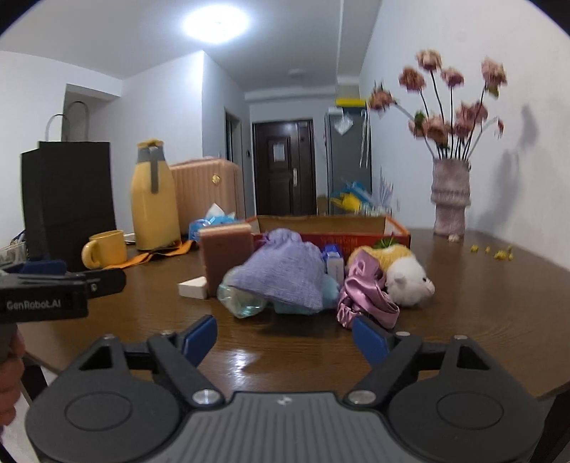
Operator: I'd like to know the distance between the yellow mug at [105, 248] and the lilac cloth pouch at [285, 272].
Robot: Approximately 48.8 cm
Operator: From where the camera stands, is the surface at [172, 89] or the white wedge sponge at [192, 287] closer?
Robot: The white wedge sponge at [192, 287]
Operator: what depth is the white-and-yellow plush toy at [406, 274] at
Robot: Approximately 30.5 cm
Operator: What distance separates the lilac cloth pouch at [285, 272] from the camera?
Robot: Approximately 27.4 cm
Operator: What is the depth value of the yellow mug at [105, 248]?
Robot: Approximately 51.7 cm
